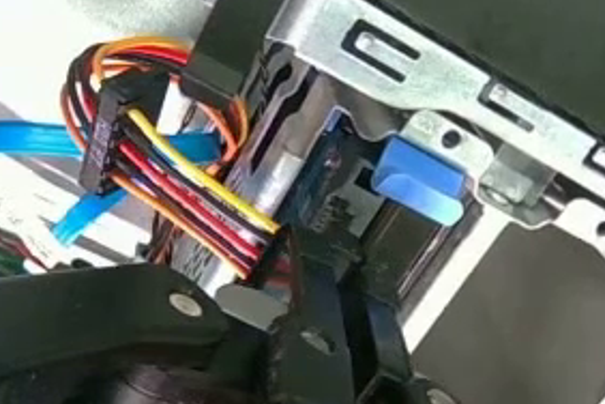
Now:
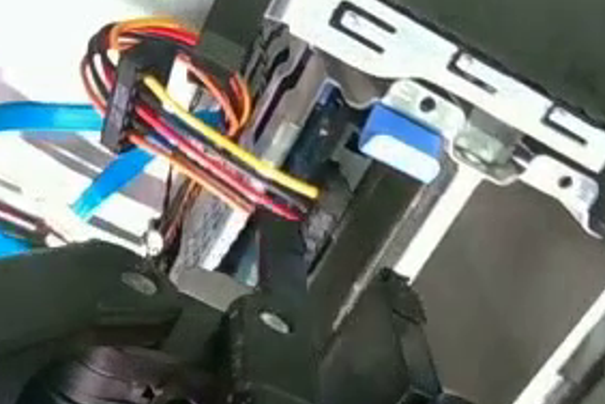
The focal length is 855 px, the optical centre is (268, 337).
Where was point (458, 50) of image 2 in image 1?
[489, 80]
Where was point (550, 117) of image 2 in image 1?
[593, 157]
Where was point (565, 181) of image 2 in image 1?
[604, 227]
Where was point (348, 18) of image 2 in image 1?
[363, 40]
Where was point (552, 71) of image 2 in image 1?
[597, 107]
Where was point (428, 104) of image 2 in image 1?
[451, 138]
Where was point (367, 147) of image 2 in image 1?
[381, 185]
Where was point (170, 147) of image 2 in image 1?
[155, 189]
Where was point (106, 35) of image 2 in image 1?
[89, 58]
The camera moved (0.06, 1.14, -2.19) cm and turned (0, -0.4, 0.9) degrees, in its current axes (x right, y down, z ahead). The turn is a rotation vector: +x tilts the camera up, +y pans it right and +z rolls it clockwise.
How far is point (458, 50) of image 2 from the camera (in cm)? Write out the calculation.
In image 1: (489, 80)
Lens distortion: small
With the camera's turn undone = (489, 80) rotated by (0, 0.4, -0.9) degrees = (491, 76)
Parallax in x = 491 − 458 = 33 px
Pixels from centre = 491 − 268 = 223 px
Depth = (focal length × move right − pixels from centre × move ahead) ÷ parallax = (855 × 0.06 − 223 × (-2.19)) ÷ 33 = (51.3 − (-488.37)) ÷ 33 = 539.67 ÷ 33 = 16.4 cm
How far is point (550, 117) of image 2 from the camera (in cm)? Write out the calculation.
In image 1: (593, 157)
Lens distortion: small
With the camera's turn undone = (593, 157) rotated by (0, 0.4, -0.9) degrees = (597, 151)
Parallax in x = 597 − 550 = 47 px
Pixels from centre = 597 − 268 = 329 px
Depth = (focal length × move right − pixels from centre × move ahead) ÷ parallax = (855 × 0.06 − 329 × (-2.19)) ÷ 47 = (51.3 − (-720.51)) ÷ 47 = 771.81 ÷ 47 = 16.4 cm
